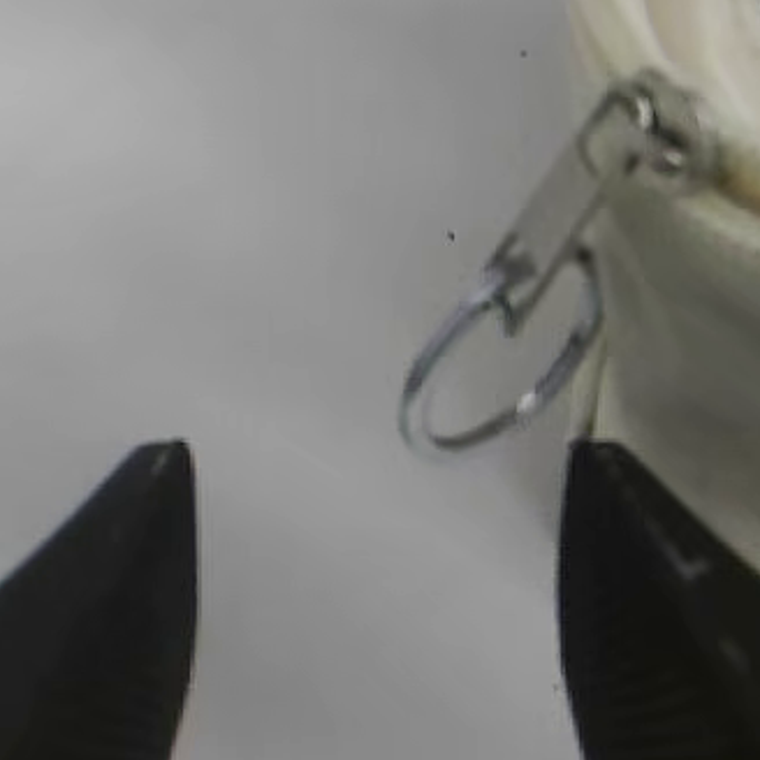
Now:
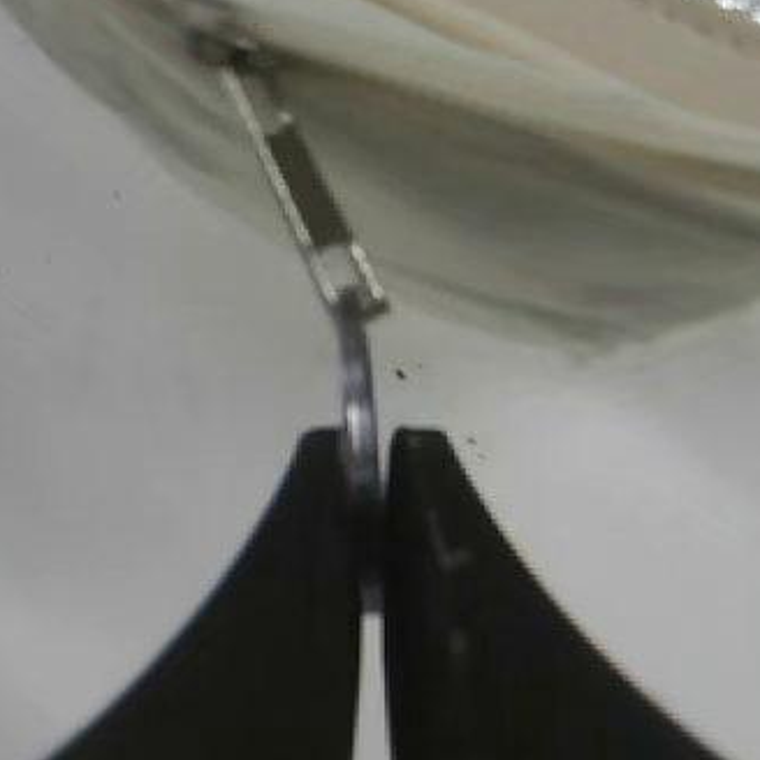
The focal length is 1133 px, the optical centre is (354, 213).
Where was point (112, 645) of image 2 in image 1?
out of view
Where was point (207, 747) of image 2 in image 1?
on the gripper
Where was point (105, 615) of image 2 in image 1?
out of view
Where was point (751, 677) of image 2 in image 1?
out of view
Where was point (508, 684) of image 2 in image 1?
on the gripper
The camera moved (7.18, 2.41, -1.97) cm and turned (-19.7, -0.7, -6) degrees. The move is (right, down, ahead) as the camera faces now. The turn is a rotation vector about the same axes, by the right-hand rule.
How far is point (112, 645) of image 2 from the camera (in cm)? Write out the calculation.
In image 1: out of view, so can't triangulate
Estimated depth ~ 17.1 cm
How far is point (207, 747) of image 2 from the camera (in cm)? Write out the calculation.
In image 1: it moves with the camera, so can't triangulate
Estimated depth ~ 6.6 cm
